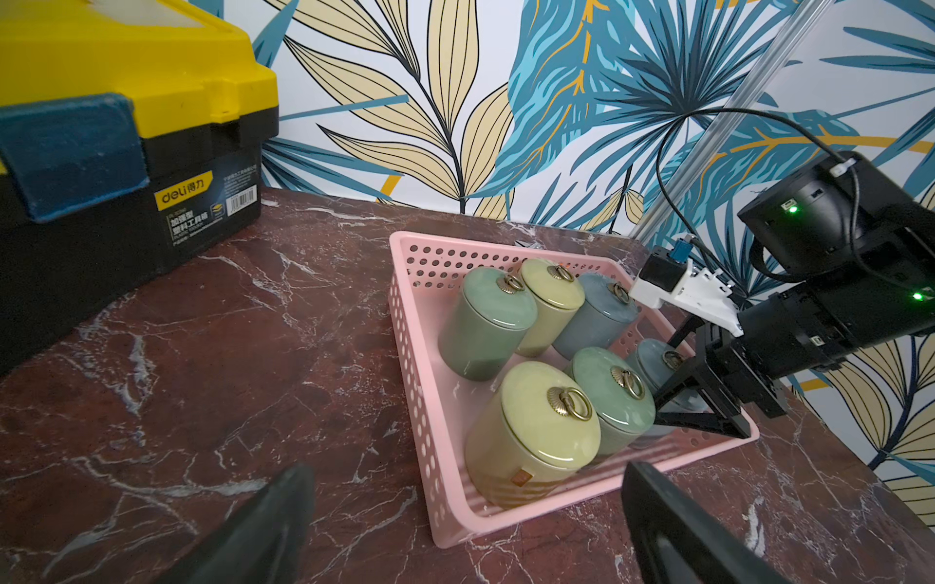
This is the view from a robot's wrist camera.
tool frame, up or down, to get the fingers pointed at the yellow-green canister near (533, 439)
It's down.

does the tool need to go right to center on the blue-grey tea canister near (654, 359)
Yes

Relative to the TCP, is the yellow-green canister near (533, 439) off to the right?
Yes

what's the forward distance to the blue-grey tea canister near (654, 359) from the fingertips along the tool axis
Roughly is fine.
That'd be 20 cm.

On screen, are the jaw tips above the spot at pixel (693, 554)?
Yes.

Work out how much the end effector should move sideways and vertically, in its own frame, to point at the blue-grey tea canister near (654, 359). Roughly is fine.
Move 19 cm right and 12 cm down.

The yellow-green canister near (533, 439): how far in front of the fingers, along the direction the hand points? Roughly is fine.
Around 9 cm forward.

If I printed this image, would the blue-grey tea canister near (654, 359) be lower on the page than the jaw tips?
No.

